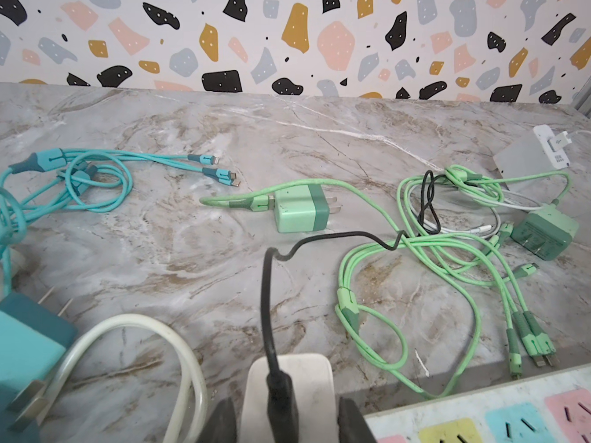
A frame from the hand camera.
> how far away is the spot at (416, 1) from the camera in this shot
Around 44 cm.
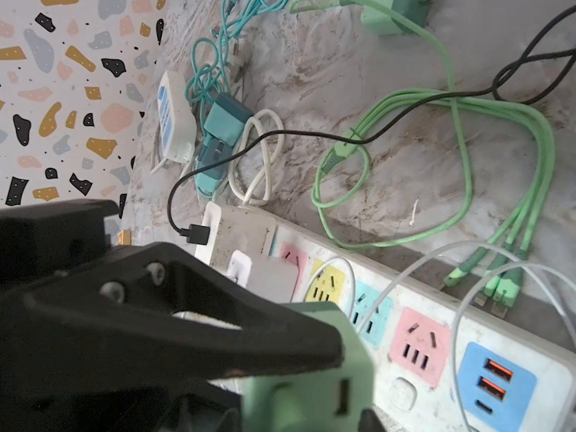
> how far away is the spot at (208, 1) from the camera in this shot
Around 56 cm.
